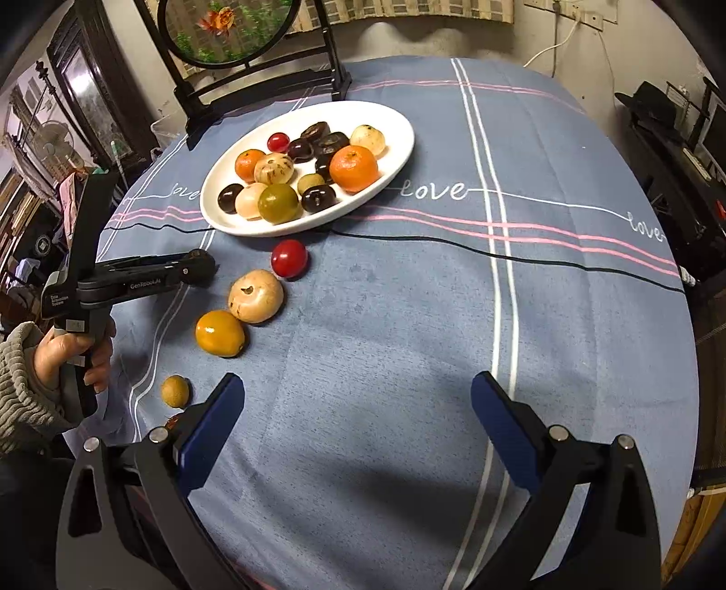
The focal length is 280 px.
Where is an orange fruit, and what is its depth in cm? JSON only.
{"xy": [354, 166], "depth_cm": 23.0}
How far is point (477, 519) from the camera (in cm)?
11.8
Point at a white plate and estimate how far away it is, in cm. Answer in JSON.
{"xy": [344, 115], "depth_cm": 32.6}
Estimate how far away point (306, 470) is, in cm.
15.6
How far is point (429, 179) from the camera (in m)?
0.26
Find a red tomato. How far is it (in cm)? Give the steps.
Position in the image: (288, 259)
Edge pixels: (289, 239), (289, 278)
Size in the image = 278 - 239 = 39 px
Real size: about 3.3 cm
Depth = focal length * real size / size in the image = 280 * 3.3 / 39 = 23.7 cm
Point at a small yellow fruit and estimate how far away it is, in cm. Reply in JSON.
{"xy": [175, 388], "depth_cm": 18.7}
